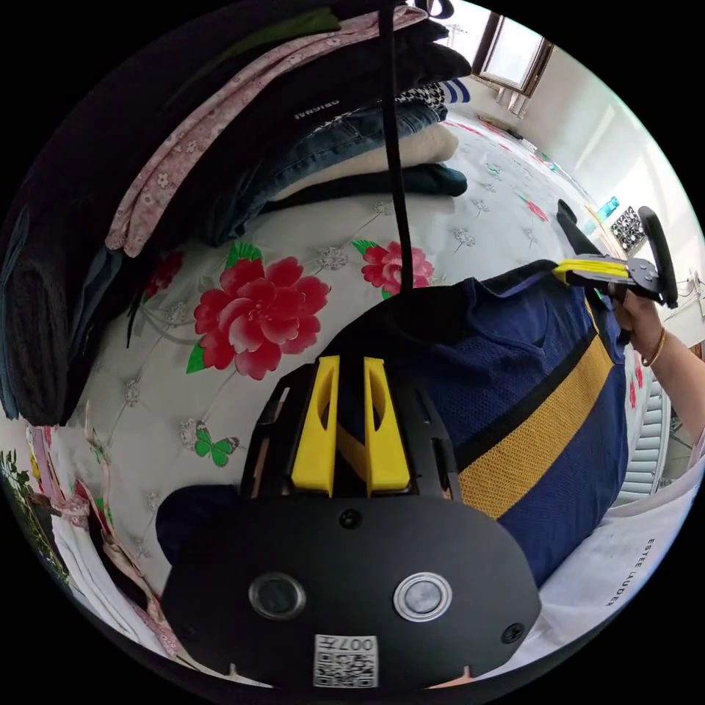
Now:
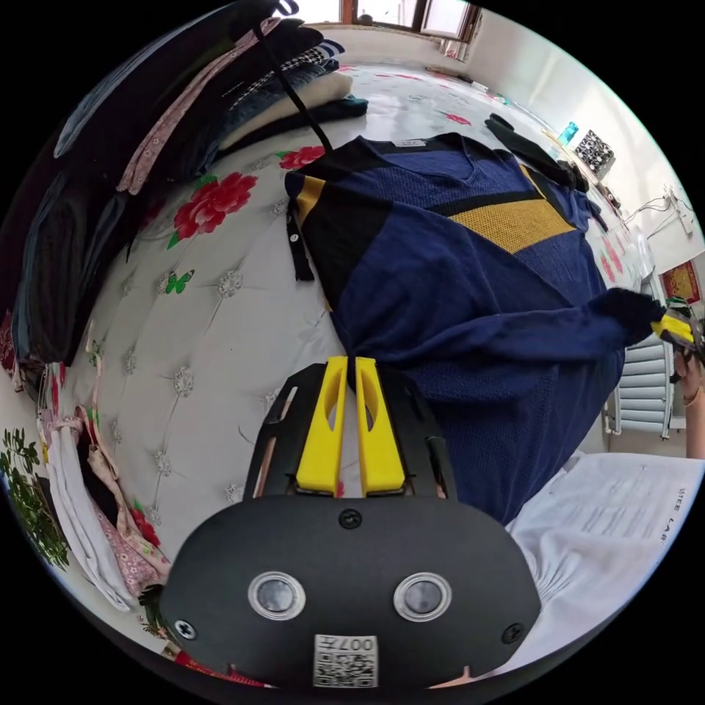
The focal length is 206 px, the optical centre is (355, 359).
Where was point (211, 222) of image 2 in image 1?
[256, 358]
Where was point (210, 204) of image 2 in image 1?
[252, 314]
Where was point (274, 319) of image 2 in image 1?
hidden
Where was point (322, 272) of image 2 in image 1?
hidden
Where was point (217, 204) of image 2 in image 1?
[263, 321]
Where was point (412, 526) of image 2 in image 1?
on the gripper
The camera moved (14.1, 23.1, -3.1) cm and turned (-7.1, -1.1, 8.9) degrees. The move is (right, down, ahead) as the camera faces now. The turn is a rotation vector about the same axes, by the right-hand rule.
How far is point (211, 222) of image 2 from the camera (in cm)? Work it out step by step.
In image 1: (256, 358)
Lens distortion: too large to triangulate
Estimated depth ~ 26.5 cm
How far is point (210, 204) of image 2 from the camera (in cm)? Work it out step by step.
In image 1: (252, 314)
Lens distortion: too large to triangulate
Estimated depth ~ 27.1 cm
